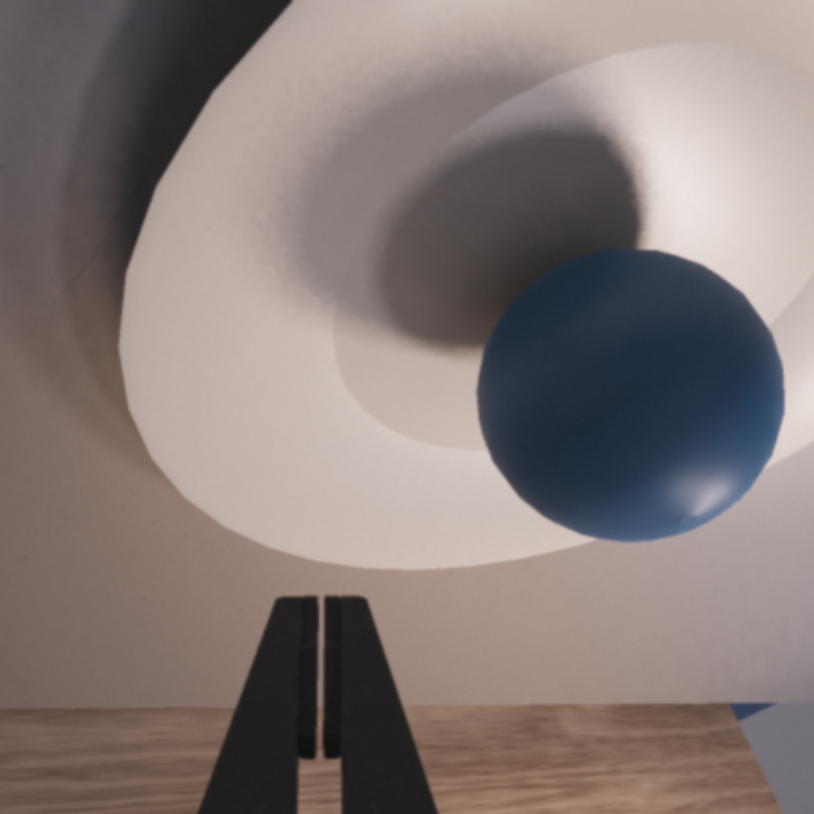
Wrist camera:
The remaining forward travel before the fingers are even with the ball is 48 millimeters.
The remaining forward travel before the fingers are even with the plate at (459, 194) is 90 millimeters.
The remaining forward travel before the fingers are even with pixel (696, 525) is 44 millimeters.
